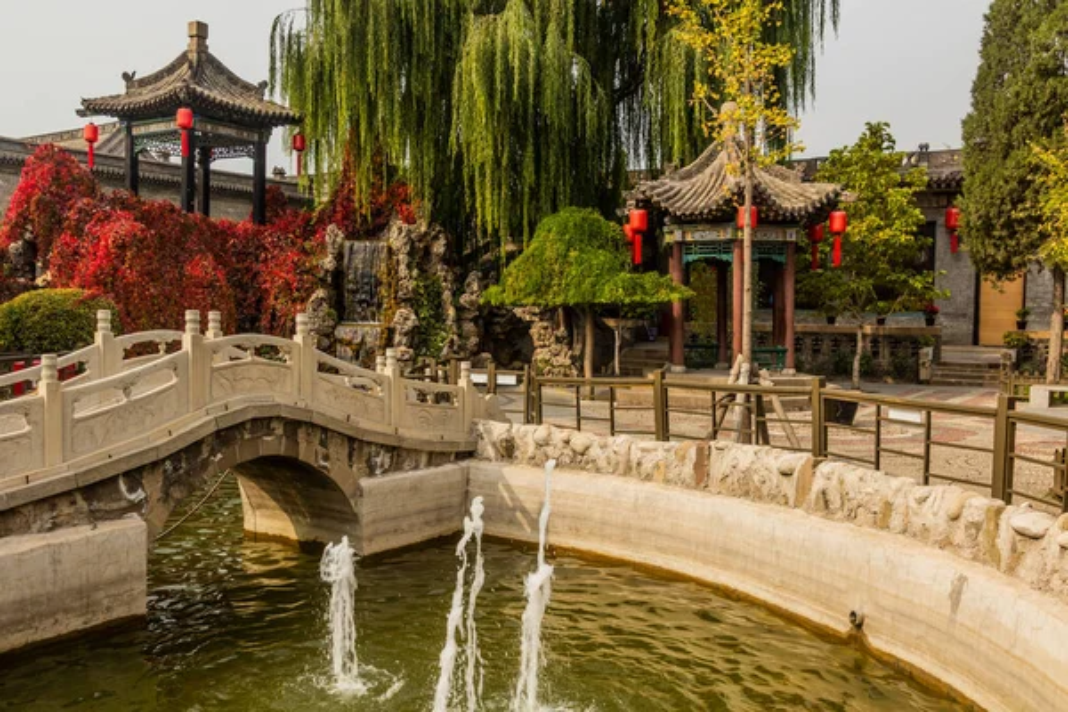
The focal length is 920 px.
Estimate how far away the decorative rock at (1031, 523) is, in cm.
681.8
